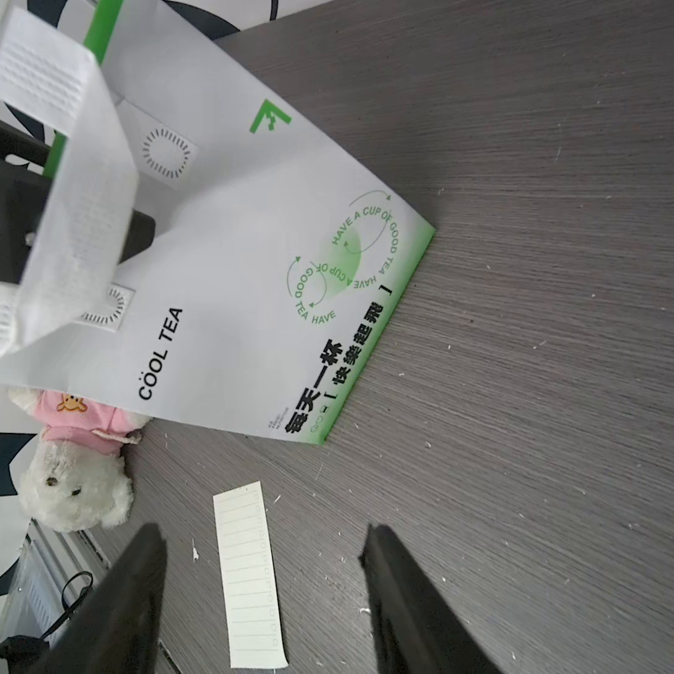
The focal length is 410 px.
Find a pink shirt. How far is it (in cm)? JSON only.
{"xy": [74, 416], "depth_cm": 51.6}
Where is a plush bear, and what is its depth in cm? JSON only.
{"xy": [74, 485], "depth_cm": 49.3}
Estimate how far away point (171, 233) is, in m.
0.22
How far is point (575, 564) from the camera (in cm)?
24.2
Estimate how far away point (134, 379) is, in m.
0.23
